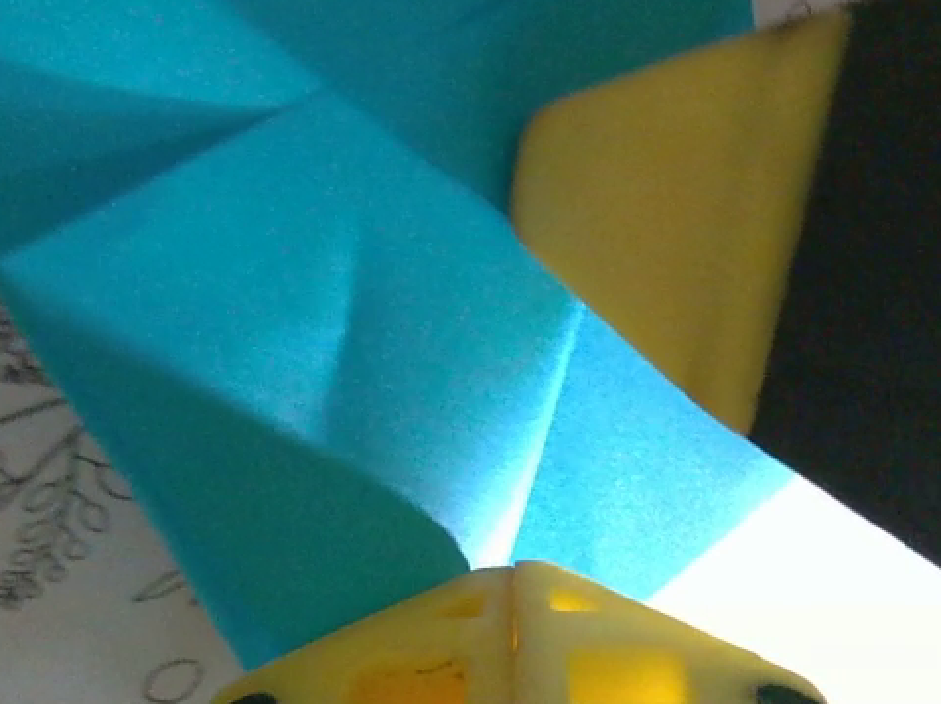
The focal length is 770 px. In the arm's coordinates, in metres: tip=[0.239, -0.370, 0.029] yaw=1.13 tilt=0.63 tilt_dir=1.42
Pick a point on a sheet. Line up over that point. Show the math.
Sheet: at (338, 322)
Going straight down, the gripper lands at: (470, 563)
Error right in the picture: about -0.016 m
Error up in the picture: about 0.037 m
Picture right, in the arm's axes = (cos(yaw), sin(yaw)) = (cos(1.13), sin(1.13)) = (0.427, 0.904)
Picture up, in the arm's axes = (-sin(yaw), cos(yaw)) = (-0.904, 0.427)
Move = error right * picture right + error up * picture up = -0.016 * (0.427, 0.904) + 0.037 * (-0.904, 0.427) = (-0.040, 0.001) m
Goal = tip + move = (0.239, -0.370) + (-0.040, 0.001) = (0.199, -0.369) m
Distance to move = sqrt((-0.040)^2 + 0.001^2) = 0.040 m
Already lined up (within 0.02 m)? 0.040 >= 0.02, so no
